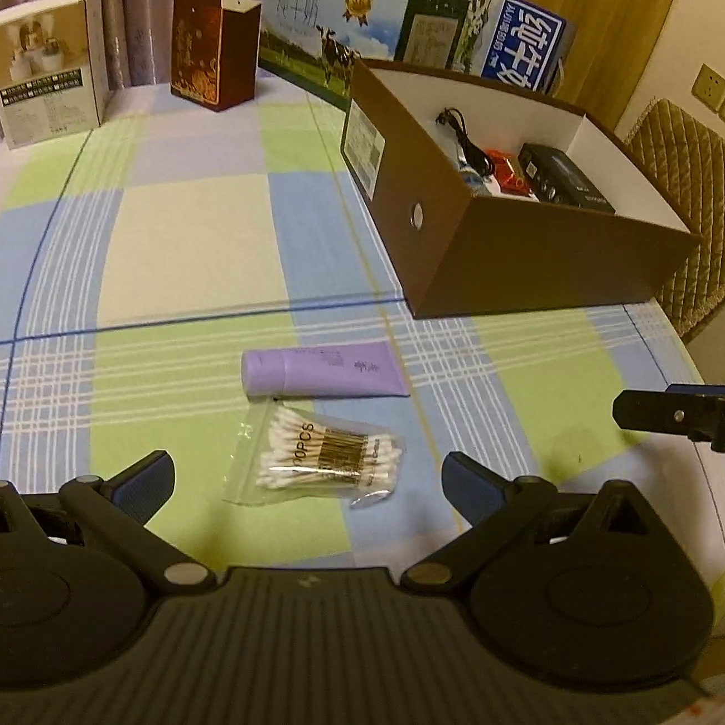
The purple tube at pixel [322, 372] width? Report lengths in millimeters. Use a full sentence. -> The real width of the purple tube at pixel [322, 372] is roughly 34 mm.
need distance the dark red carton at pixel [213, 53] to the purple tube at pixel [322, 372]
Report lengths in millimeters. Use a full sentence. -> The segment joining the dark red carton at pixel [213, 53] and the purple tube at pixel [322, 372] has a length of 410 mm.
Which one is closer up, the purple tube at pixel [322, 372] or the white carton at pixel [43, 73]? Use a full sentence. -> Looking at the purple tube at pixel [322, 372] and the white carton at pixel [43, 73], what sits nearer the lens is the purple tube.
